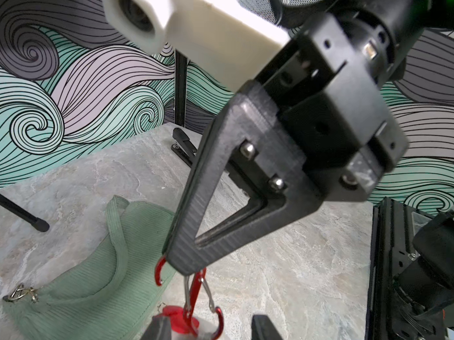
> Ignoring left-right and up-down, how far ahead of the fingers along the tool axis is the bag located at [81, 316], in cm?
14.0 cm
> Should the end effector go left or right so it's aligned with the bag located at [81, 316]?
left
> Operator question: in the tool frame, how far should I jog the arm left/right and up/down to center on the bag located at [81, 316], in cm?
left by 17.5 cm / down by 18.0 cm
